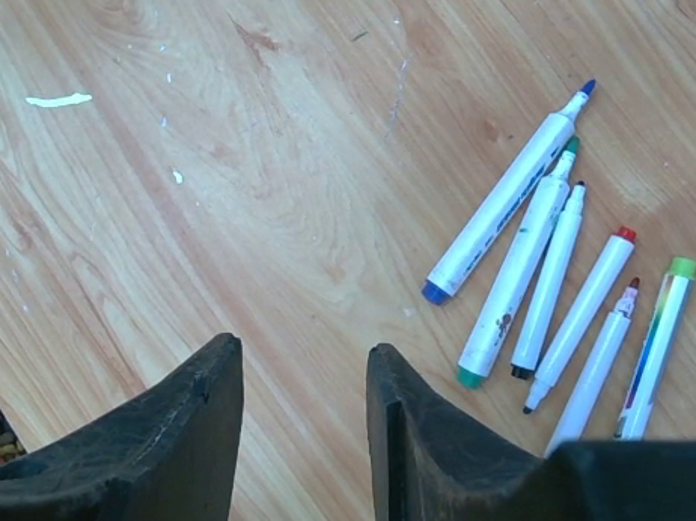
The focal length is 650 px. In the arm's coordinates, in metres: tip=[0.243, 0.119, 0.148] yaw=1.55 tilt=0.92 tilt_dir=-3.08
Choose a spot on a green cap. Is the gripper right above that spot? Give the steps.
Green cap: at (683, 268)
Where the gripper would land: (351, 329)
Error right in the picture: about 0.134 m
Error up in the picture: about 0.024 m
Picture right, in the arm's axes = (cos(yaw), sin(yaw)) = (cos(1.55), sin(1.55)) = (0.021, 1.000)
Picture up, in the arm's axes = (-sin(yaw), cos(yaw)) = (-1.000, 0.021)
Move = error right * picture right + error up * picture up = 0.134 * (0.021, 1.000) + 0.024 * (-1.000, 0.021) = (-0.021, 0.135) m
New position = tip + move = (0.243, 0.119) + (-0.021, 0.135) = (0.222, 0.254) m
Distance to move = sqrt((-0.021)^2 + 0.135^2) = 0.137 m
Lined up (within 0.02 m)? 0.137 >= 0.02, so no
